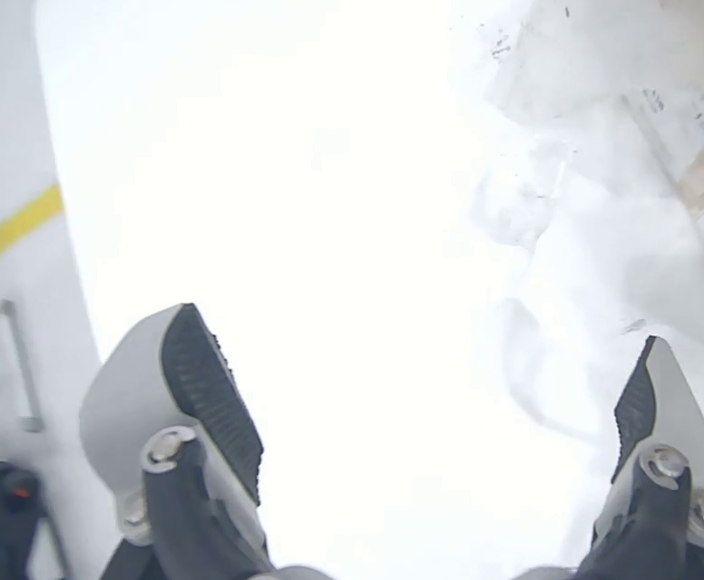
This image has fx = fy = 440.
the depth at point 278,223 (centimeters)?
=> It's 31.5 cm away.
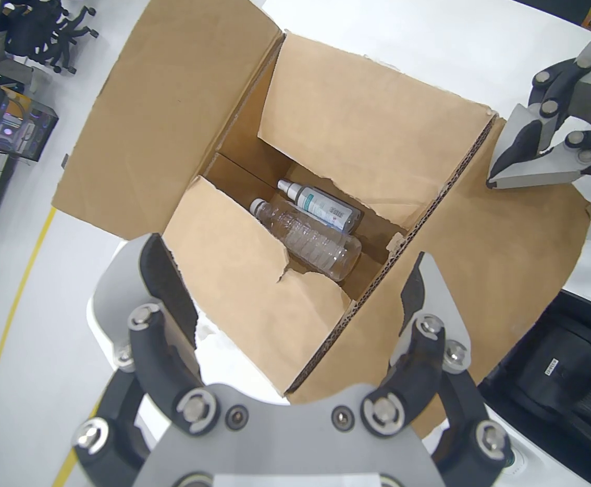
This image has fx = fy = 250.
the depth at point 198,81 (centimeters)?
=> It's 26.3 cm away.
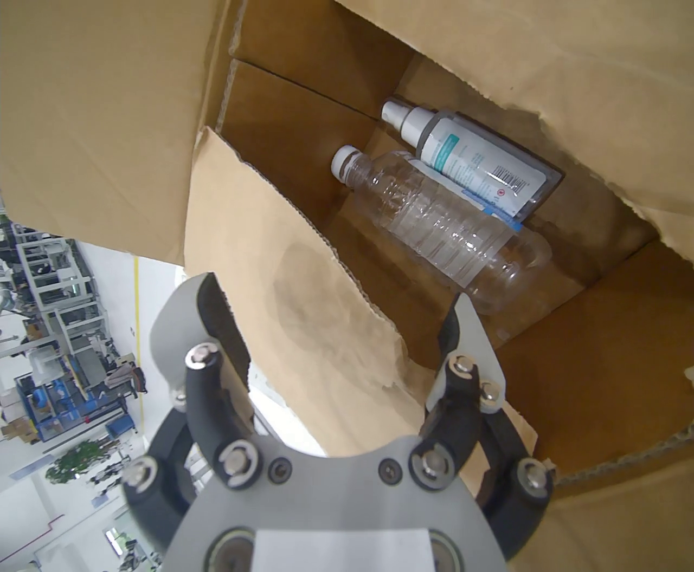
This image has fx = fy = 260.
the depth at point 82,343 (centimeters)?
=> It's 366.6 cm away.
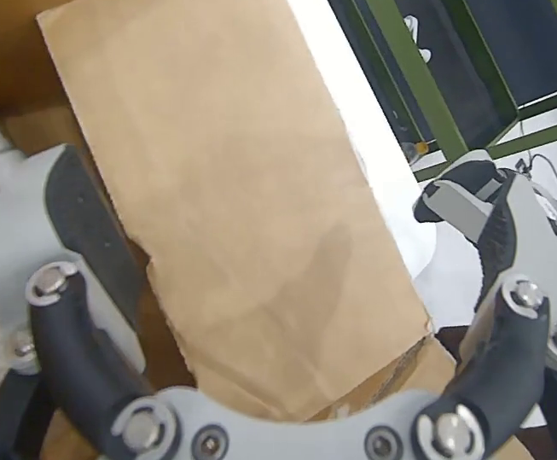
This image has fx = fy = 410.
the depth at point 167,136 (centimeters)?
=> It's 19.5 cm away.
